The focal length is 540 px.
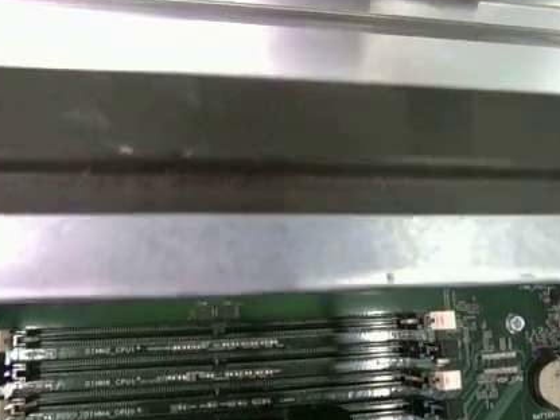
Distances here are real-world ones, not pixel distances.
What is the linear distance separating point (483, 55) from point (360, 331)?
157 millimetres

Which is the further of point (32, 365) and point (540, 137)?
point (32, 365)

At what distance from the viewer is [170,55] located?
23.2 cm

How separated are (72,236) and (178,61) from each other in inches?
8.01

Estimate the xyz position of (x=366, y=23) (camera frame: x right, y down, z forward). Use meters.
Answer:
(0.041, -0.088, 0.255)

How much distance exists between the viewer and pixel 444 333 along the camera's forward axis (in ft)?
0.615

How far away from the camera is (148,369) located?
0.588ft

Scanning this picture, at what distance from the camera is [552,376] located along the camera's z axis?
0.667 ft

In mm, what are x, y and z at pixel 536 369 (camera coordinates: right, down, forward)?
(100, 62, 205)

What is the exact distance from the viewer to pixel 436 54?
0.260 meters

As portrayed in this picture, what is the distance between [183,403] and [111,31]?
6.09 inches

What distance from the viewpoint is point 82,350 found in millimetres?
176

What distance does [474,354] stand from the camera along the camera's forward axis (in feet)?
0.673

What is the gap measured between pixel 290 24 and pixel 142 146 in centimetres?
22.0

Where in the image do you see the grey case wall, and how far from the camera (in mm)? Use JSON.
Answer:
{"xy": [259, 152], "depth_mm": 45}

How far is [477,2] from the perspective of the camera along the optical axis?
26.8 cm

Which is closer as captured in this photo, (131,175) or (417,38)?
(131,175)
